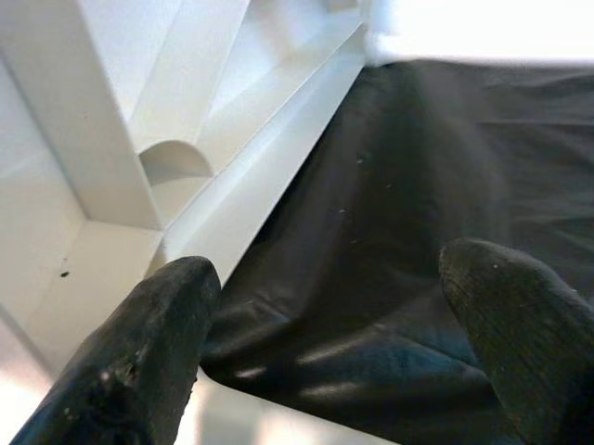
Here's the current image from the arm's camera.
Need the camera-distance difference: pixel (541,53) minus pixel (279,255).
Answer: 209 mm
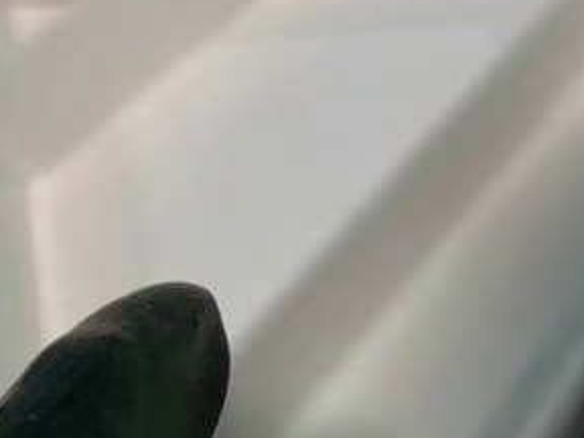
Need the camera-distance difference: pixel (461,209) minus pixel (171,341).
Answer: 78 mm
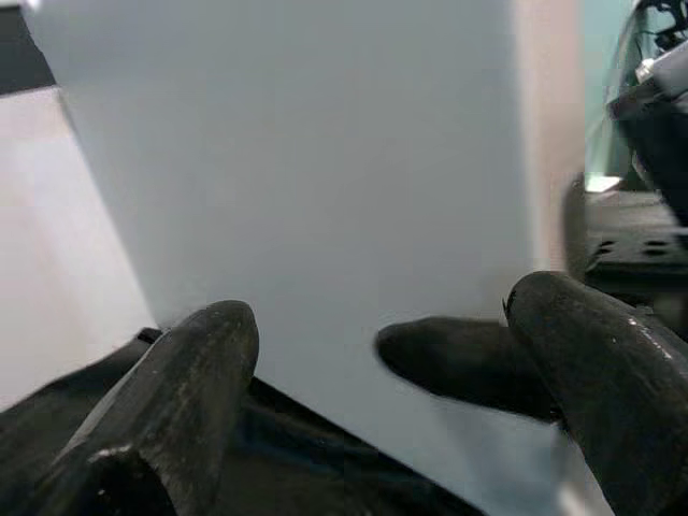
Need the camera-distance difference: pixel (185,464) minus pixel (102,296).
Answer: -477 mm
